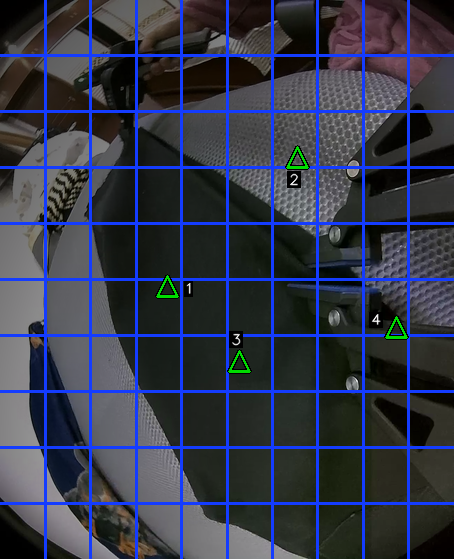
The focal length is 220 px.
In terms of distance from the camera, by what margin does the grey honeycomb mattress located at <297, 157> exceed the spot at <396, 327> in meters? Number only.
0.088
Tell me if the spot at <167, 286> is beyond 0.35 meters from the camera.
no
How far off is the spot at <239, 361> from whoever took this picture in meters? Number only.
0.140
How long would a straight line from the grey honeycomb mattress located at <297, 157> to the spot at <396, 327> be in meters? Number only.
0.137
